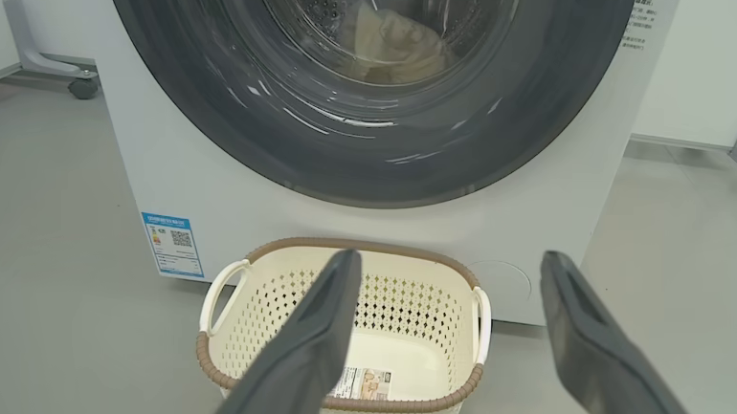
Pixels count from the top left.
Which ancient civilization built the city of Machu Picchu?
Machu Picchu was built by the Inca civilization.
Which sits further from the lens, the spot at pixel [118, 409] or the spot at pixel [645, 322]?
The spot at pixel [645, 322] is further away.
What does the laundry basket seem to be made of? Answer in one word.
Plastic
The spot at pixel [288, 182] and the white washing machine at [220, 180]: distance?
That's roughly 4.2 inches.
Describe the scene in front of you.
A white front-loading machine with a large dark round door stands on a grey floor, and some pale cloth is visible inside its drum. A cream basket with a brown rim and two handles sits on the floor in front of it. The two dark fingers of your gripper reach into view from the bottom of the photo.
